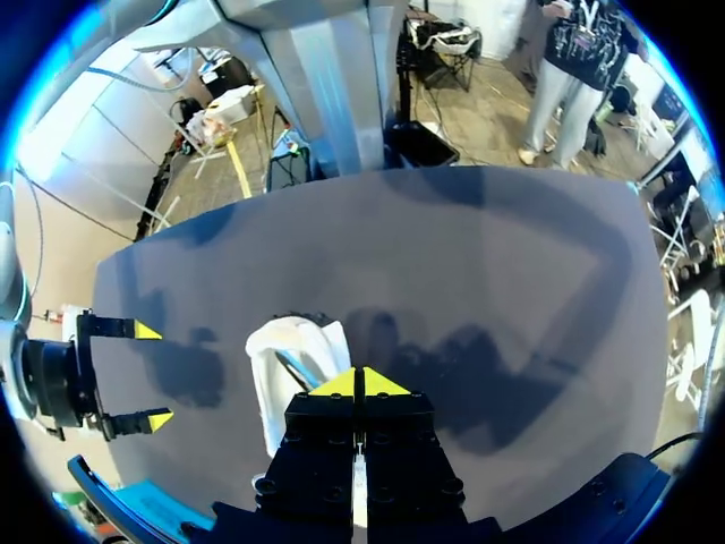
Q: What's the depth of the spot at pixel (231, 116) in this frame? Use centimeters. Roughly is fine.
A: 150 centimeters
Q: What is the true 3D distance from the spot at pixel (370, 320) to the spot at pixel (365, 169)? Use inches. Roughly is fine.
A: 23 inches
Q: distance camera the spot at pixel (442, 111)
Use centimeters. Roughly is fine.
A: 133 centimeters
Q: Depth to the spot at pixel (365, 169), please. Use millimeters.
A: 725 millimeters
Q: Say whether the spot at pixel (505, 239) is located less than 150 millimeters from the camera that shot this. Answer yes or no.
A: no
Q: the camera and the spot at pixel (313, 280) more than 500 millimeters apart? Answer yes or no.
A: no
